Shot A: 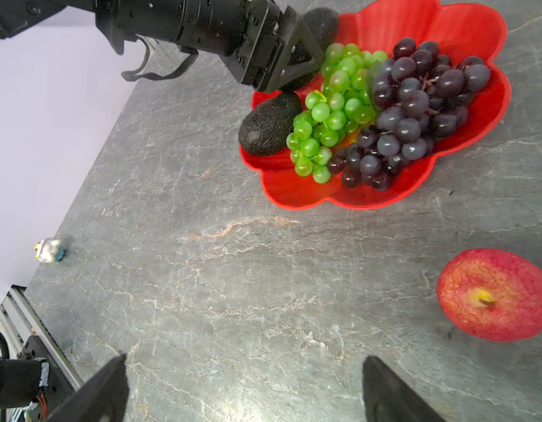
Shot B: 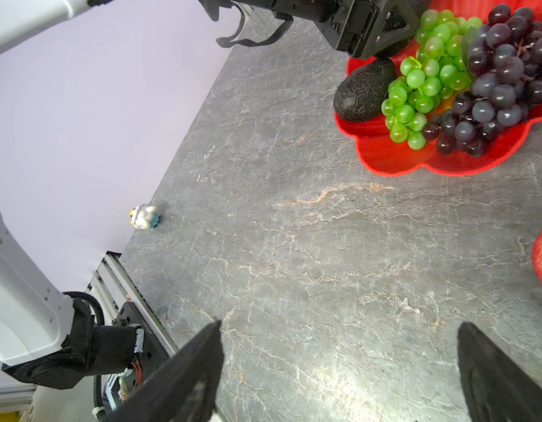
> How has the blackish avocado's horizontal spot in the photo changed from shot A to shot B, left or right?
right
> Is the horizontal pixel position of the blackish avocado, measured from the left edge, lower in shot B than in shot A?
no
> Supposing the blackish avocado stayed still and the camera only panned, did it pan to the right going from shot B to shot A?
yes
